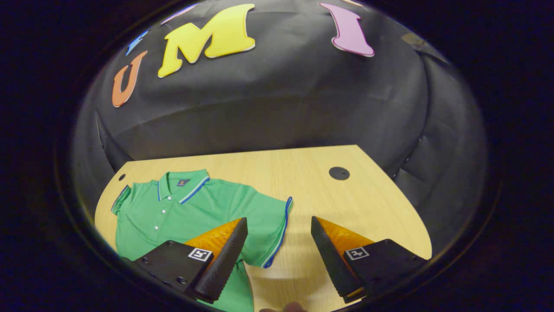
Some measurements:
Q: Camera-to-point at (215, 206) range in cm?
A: It's roughly 24.6 cm from the lens.
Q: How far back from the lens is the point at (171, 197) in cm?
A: Estimated at 25.3 cm.
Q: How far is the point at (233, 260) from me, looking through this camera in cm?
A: The point at (233, 260) sits about 8.0 cm away.
